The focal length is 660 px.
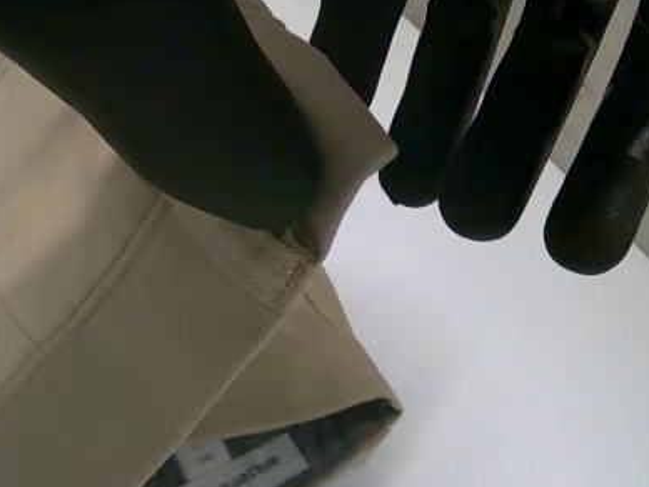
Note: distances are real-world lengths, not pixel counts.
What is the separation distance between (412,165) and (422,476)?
19.5 centimetres

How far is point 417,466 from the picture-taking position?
297 mm

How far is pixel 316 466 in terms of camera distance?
266 millimetres

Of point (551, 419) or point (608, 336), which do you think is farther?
point (608, 336)

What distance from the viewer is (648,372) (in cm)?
47.8

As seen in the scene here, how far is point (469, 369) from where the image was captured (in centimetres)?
36.5

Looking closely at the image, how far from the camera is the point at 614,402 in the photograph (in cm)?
42.1

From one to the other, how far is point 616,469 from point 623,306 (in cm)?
19.6

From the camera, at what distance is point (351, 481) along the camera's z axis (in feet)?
0.896

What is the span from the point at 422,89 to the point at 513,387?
0.272 metres

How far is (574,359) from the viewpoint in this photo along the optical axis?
43.2cm

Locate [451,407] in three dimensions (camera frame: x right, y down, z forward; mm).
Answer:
(66, 85, 335)

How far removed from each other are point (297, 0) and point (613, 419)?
44.9cm

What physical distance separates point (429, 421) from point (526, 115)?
0.222 m

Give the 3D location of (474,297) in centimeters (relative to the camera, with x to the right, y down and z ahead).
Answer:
(9.7, 3.5, 41.8)

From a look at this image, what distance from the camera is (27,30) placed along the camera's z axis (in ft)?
0.235

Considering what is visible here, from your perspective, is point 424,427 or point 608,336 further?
point 608,336

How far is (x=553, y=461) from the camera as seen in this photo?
13.68 inches

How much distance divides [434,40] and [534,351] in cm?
31.2

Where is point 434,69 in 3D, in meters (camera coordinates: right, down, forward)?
(0.025, -0.039, 0.145)
